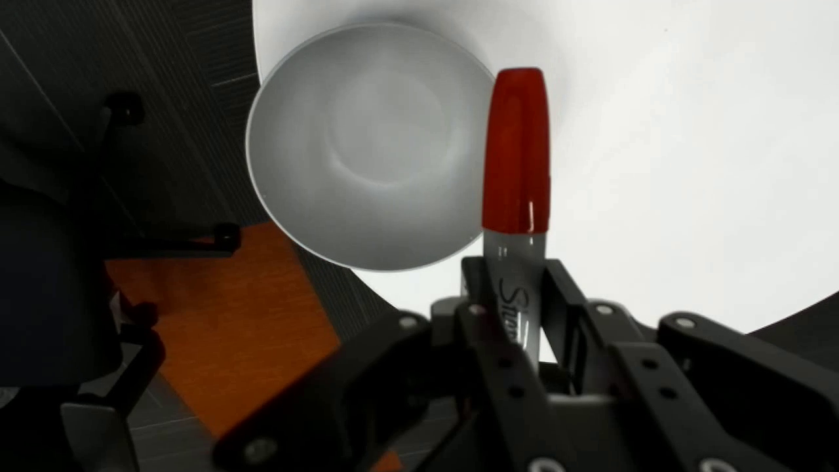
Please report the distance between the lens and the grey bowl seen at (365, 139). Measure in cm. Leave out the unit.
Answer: 36.6
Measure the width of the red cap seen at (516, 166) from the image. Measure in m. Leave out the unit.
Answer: 0.020
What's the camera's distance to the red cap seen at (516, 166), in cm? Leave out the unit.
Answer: 15.0
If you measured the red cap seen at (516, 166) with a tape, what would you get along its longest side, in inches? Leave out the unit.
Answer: 2.0
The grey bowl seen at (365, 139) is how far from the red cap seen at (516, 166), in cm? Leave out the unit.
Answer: 23.4
